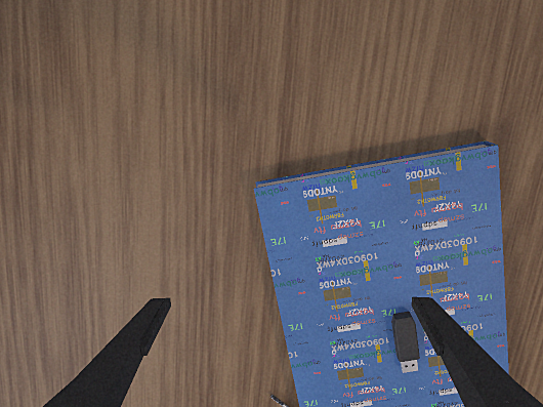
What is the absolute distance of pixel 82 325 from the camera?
349 mm

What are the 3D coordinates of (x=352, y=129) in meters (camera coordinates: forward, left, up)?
(0.296, -0.057, 0.052)

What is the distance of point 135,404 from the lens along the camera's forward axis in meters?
0.37

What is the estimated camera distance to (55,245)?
1.082 feet

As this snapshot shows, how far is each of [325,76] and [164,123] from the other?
0.382 ft

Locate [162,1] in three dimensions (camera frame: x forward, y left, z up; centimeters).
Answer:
(27.7, 7.1, 13.2)

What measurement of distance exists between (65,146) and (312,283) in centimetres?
20.4

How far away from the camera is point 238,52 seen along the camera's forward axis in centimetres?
28.4

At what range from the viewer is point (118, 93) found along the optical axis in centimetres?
29.5

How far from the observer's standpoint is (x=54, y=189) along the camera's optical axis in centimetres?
31.7

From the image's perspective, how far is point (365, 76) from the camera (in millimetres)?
286

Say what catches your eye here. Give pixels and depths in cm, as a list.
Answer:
- USB stick [406,340]: 31.1 cm
- bolt [283,404]: 36.1 cm
- book [372,273]: 30.7 cm

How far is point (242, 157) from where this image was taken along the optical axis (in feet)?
1.00

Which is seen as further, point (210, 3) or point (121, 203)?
point (121, 203)

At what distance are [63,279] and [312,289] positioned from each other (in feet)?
0.64

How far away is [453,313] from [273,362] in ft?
0.49

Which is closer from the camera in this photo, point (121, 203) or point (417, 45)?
point (417, 45)
